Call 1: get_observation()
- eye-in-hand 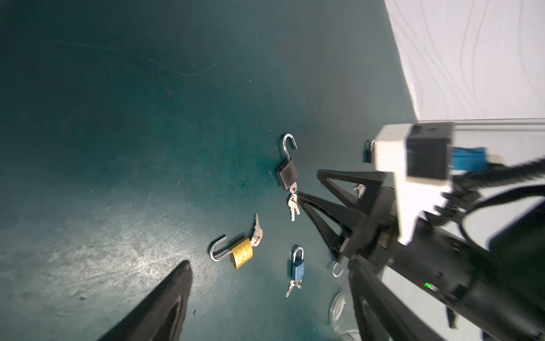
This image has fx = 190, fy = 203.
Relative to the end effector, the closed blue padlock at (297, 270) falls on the right.
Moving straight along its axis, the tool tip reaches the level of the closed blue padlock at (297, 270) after 139 mm.
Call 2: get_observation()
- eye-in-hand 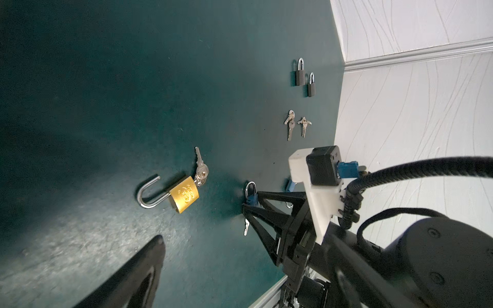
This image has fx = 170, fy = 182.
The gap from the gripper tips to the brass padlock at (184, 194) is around 89 mm.
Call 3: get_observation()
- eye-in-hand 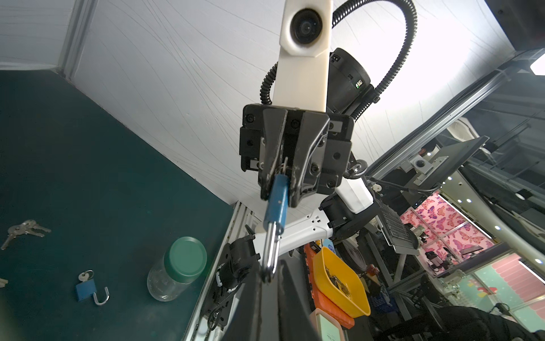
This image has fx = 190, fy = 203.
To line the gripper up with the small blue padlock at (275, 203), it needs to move 4 mm right.
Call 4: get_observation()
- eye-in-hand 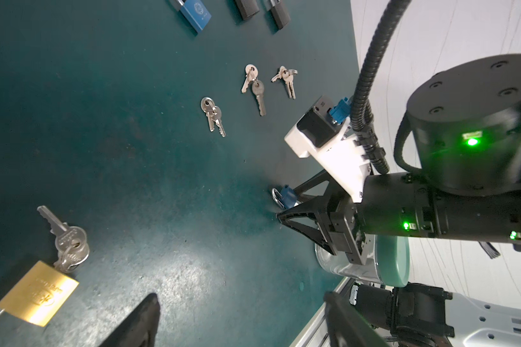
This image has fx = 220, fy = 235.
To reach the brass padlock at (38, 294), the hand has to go left.
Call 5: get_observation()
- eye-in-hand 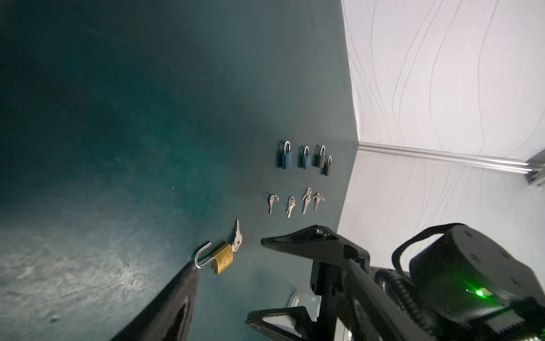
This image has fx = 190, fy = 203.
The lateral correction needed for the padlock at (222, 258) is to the left.
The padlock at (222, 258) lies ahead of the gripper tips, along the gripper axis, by 92 mm.
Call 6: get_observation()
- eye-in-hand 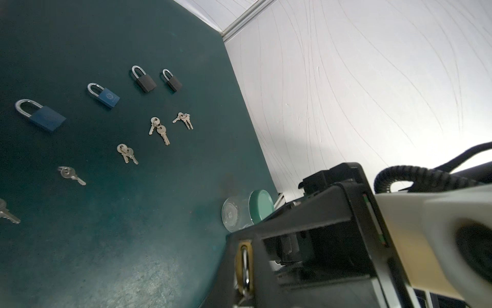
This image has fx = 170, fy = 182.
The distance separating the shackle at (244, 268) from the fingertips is 11 mm.
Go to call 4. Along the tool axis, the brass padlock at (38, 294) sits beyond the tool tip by 19 mm.
